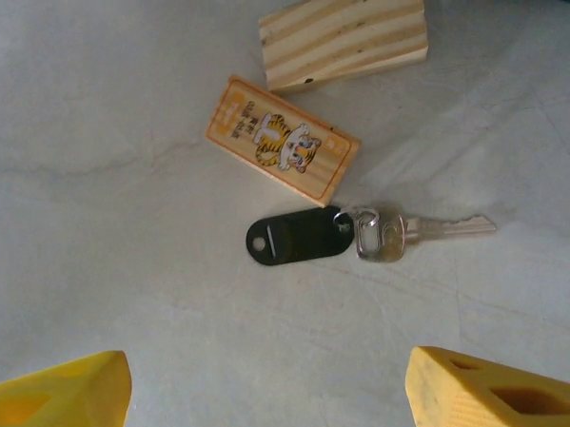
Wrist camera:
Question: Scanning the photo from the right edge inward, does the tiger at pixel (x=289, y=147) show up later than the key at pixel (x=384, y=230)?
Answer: yes

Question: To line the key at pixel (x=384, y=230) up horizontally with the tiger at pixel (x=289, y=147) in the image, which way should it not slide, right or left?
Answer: right

